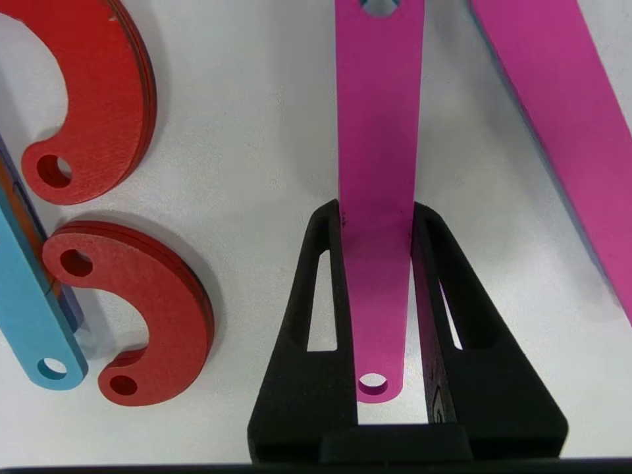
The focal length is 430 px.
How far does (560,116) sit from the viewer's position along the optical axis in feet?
0.341

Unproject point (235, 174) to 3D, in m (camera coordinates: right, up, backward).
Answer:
(-0.024, 0.019, -0.127)

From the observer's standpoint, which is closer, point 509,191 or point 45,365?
point 509,191

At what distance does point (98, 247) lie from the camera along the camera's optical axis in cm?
13.1

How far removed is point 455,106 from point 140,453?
18.3 centimetres

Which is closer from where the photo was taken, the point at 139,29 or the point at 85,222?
the point at 139,29

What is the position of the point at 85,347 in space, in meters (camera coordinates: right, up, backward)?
(-0.083, -0.040, -0.160)

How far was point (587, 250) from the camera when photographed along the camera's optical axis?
12.8cm

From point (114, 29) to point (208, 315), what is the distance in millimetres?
87

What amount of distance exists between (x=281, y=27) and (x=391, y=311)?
0.083 metres

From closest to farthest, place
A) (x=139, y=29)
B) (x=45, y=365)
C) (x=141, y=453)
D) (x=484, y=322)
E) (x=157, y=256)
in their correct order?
(x=484, y=322) → (x=139, y=29) → (x=157, y=256) → (x=45, y=365) → (x=141, y=453)

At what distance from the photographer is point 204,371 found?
161 millimetres

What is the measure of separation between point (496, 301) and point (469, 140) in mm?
56

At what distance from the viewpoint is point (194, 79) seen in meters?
0.117

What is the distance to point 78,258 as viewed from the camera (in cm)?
14.0

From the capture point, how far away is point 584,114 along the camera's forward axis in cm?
10.3

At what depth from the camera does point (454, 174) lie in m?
0.121
